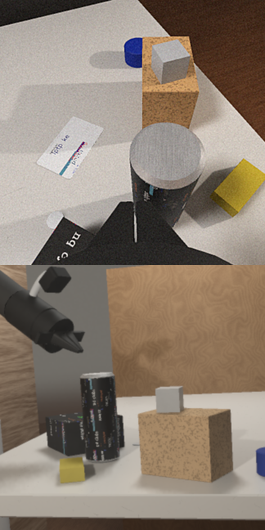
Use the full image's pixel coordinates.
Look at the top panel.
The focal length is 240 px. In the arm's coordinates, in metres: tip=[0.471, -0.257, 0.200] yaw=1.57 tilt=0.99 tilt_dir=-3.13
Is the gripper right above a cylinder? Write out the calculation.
Cylinder: at (133, 52)
Where the gripper would land if lowered vertically: (138, 256)
Gap right in the picture ≈ 0.004 m
Gap up in the picture ≈ 0.293 m
Picture right, in the arm's axes = (cos(yaw), sin(yaw)) = (cos(1.57), sin(1.57)) = (0.001, 1.000)
Picture up, in the arm's axes = (-sin(yaw), cos(yaw)) = (-1.000, 0.001)
Move = gap right * picture right + gap up * picture up = 0.004 * (0.001, 1.000) + 0.293 * (-1.000, 0.001) = (-0.293, 0.004) m
New position = tip + move = (0.471, -0.257) + (-0.293, 0.004) = (0.178, -0.253) m
Distance to move = sqrt((-0.293)^2 + 0.004^2) = 0.293 m
Lined up (within 0.02 m)? 0.293 >= 0.02, so no
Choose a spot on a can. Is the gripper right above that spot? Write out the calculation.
Can: at (165, 167)
Where the gripper would land if lowered vertically: (138, 256)
Gap right in the picture ≈ 0.020 m
Gap up in the picture ≈ 0.034 m
Picture right, in the arm's axes = (cos(yaw), sin(yaw)) = (cos(1.57), sin(1.57)) = (0.001, 1.000)
Picture up, in the arm's axes = (-sin(yaw), cos(yaw)) = (-1.000, 0.001)
Move = gap right * picture right + gap up * picture up = 0.020 * (0.001, 1.000) + 0.034 * (-1.000, 0.001) = (-0.034, 0.020) m
New position = tip + move = (0.471, -0.257) + (-0.034, 0.020) = (0.437, -0.237) m
Distance to move = sqrt((-0.034)^2 + 0.020^2) = 0.039 m
Lined up (within 0.02 m)? 0.039 >= 0.02, so no
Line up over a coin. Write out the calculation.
Coin: at (54, 219)
Where the gripper would land if lowered vertically: (138, 256)
Gap right in the picture ≈ -0.093 m
Gap up in the picture ≈ 0.039 m
Picture right, in the arm's axes = (cos(yaw), sin(yaw)) = (cos(1.57), sin(1.57)) = (0.001, 1.000)
Picture up, in the arm's axes = (-sin(yaw), cos(yaw)) = (-1.000, 0.001)
Move = gap right * picture right + gap up * picture up = -0.093 * (0.001, 1.000) + 0.039 * (-1.000, 0.001) = (-0.039, -0.093) m
New position = tip + move = (0.471, -0.257) + (-0.039, -0.093) = (0.432, -0.350) m
Distance to move = sqrt((-0.039)^2 + (-0.093)^2) = 0.101 m
Lined up already (within 0.02 m)? 0.101 >= 0.02, so no
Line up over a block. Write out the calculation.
Block: at (237, 187)
Where the gripper would land if lowered vertically: (138, 256)
Gap right in the picture ≈ 0.114 m
Gap up in the picture ≈ 0.062 m
Picture right, in the arm's axes = (cos(yaw), sin(yaw)) = (cos(1.57), sin(1.57)) = (0.001, 1.000)
Picture up, in the arm's axes = (-sin(yaw), cos(yaw)) = (-1.000, 0.001)
Move = gap right * picture right + gap up * picture up = 0.114 * (0.001, 1.000) + 0.062 * (-1.000, 0.001) = (-0.062, 0.114) m
New position = tip + move = (0.471, -0.257) + (-0.062, 0.114) = (0.409, -0.143) m
Distance to move = sqrt((-0.062)^2 + 0.114^2) = 0.130 m
Lined up already (within 0.02 m)? 0.130 >= 0.02, so no
